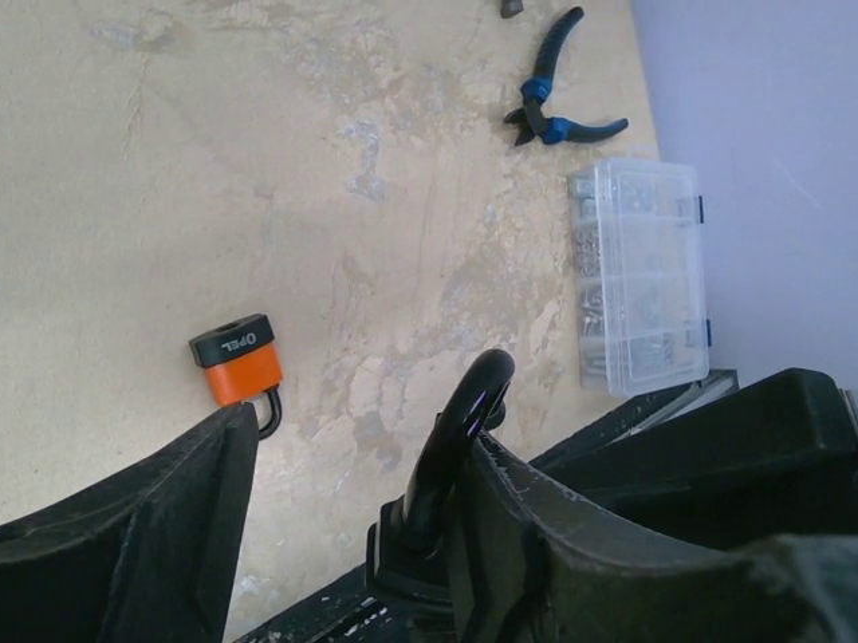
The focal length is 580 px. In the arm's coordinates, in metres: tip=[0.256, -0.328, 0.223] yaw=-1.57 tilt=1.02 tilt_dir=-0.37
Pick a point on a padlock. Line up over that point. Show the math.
Padlock: at (233, 348)
Spot straight below the gripper: (169, 391)
Gap right in the picture ≈ 0.029 m
Gap up in the picture ≈ 0.024 m
Picture right, in the arm's axes = (cos(yaw), sin(yaw)) = (cos(-1.57), sin(-1.57)) = (0.001, -1.000)
Picture up, in the arm's axes = (-sin(yaw), cos(yaw)) = (1.000, 0.001)
Move = gap right × picture right + gap up × picture up = 0.029 × (0.001, -1.000) + 0.024 × (1.000, 0.001) = (0.024, -0.029) m
Goal = tip + move = (0.256, -0.328) + (0.024, -0.029) = (0.280, -0.357) m
Distance to move = √(0.024² + (-0.029)²) = 0.038 m
Lined up already (within 0.02 m)? 0.038 ≥ 0.02, so no
